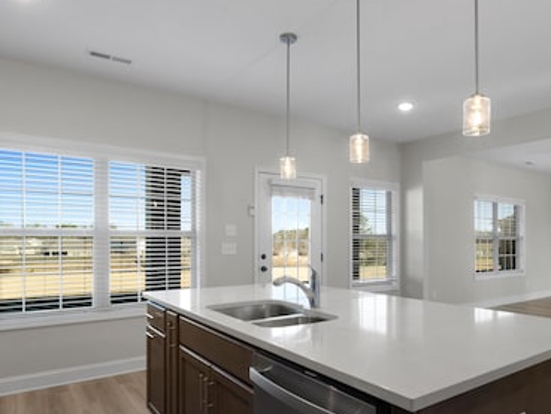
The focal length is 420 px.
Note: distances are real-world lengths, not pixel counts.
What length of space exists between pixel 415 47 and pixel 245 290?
2.32 m

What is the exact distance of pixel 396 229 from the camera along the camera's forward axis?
6.23 m

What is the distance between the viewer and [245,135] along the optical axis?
16.4 ft

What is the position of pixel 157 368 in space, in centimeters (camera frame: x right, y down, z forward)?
(-74, 104, 268)

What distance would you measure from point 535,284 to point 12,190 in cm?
898

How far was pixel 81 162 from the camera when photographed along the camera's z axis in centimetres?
411

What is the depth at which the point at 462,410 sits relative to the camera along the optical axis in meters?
1.05

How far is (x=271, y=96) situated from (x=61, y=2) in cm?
206

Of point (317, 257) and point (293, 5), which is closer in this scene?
point (293, 5)

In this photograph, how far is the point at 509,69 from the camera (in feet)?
12.0

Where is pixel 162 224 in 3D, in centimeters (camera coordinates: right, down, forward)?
(-113, 21, 444)

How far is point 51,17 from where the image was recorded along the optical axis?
10.5 ft

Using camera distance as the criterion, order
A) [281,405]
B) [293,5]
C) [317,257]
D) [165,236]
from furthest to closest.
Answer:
[317,257]
[165,236]
[293,5]
[281,405]

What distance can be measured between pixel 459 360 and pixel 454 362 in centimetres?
2

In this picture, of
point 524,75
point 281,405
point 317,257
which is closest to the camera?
point 281,405

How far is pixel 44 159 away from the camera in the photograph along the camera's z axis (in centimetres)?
396

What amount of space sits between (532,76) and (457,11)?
4.96 feet

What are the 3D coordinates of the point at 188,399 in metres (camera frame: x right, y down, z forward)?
(-0.45, 1.03, 2.19)

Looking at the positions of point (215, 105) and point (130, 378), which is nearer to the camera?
point (130, 378)

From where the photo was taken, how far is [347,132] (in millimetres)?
5811

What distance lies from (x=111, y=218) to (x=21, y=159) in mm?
836

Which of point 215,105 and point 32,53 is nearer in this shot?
point 32,53

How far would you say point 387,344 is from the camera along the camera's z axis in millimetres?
1413
